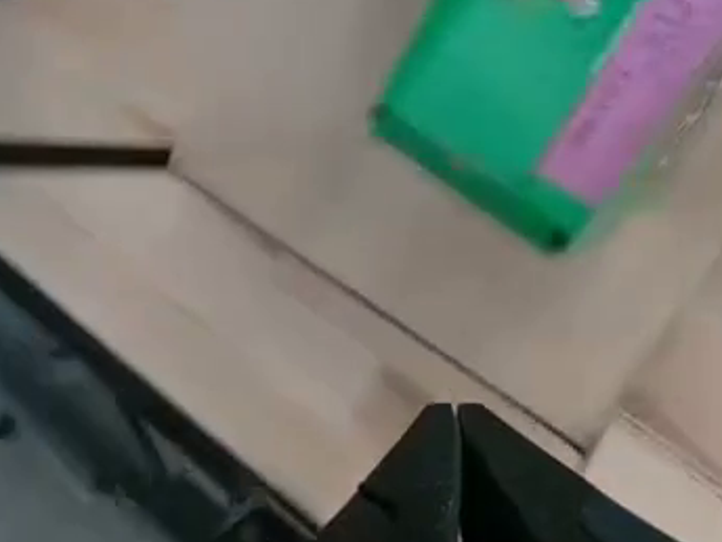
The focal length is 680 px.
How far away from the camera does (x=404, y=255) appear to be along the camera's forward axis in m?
0.24

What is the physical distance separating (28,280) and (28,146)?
7.64 inches

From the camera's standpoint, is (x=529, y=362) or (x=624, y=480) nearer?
(x=529, y=362)

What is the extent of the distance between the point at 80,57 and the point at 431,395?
0.817 feet

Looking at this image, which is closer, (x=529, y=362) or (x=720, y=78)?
(x=720, y=78)

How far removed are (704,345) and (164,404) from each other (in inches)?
10.40

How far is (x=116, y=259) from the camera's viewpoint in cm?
36.9

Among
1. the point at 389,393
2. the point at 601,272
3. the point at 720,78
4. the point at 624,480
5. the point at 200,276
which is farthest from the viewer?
the point at 200,276

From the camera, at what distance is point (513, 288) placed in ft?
0.74

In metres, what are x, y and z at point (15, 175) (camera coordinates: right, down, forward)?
(-0.194, -0.053, 0.398)

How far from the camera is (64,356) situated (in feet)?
1.30

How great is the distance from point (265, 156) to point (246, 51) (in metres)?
0.04

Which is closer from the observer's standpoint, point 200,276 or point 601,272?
point 601,272

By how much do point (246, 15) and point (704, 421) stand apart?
228mm

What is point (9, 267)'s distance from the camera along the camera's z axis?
41.0 centimetres

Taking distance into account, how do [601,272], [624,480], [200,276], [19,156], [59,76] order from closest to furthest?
[601,272], [19,156], [624,480], [200,276], [59,76]

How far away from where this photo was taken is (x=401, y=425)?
0.30 metres

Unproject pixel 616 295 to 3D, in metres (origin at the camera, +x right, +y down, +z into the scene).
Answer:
(0.080, 0.008, 0.210)

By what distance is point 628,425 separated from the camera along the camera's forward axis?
25.6 cm

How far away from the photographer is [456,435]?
89 millimetres

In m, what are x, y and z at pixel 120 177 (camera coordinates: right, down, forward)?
(-0.123, -0.047, 0.361)

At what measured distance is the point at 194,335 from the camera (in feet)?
1.15

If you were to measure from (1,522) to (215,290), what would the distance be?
5.494ft
